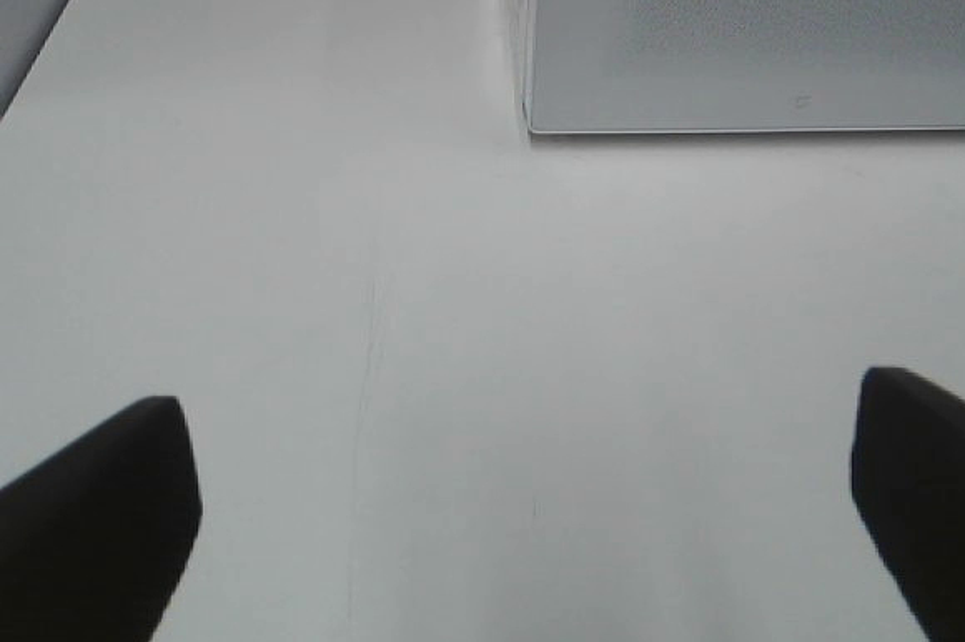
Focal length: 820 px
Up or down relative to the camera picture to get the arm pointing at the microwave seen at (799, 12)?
Move the hand up.

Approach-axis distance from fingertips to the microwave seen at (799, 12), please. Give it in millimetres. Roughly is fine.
I'd say 397 millimeters.

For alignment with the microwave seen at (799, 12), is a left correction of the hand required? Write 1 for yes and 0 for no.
0

